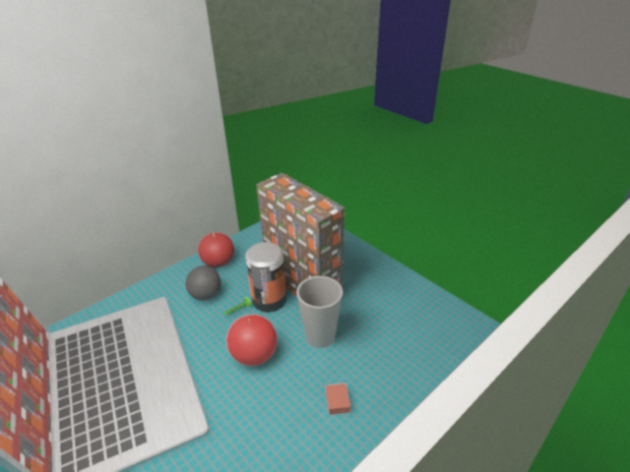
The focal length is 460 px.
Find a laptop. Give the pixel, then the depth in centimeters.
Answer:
[94, 390], 70.9 centimeters

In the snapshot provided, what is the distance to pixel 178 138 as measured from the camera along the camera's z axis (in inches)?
48.34

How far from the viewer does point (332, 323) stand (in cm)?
74.7

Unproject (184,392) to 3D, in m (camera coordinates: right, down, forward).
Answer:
(-0.201, 0.243, 0.705)

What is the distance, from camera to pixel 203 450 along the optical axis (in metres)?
0.644

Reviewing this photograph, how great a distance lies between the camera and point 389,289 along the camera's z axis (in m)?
0.896

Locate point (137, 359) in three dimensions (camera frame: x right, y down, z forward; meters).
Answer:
(-0.295, 0.205, 0.757)

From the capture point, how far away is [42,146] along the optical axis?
1.010 m

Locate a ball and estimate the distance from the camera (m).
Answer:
[203,283], 0.838 m

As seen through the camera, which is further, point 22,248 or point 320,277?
point 22,248

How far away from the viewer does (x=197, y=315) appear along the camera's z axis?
33.48 inches

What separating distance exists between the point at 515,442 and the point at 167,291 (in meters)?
0.655

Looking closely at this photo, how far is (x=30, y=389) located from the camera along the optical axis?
64.0cm

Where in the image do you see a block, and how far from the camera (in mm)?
(338, 399), 685 mm

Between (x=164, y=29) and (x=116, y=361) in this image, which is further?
(x=164, y=29)

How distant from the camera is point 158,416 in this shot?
0.674 meters

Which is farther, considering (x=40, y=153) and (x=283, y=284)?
(x=40, y=153)

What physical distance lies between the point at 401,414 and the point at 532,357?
1.259 ft

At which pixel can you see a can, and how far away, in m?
[267, 276], 0.792 m

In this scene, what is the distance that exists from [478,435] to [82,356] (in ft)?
2.187

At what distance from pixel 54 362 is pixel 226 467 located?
0.354 meters
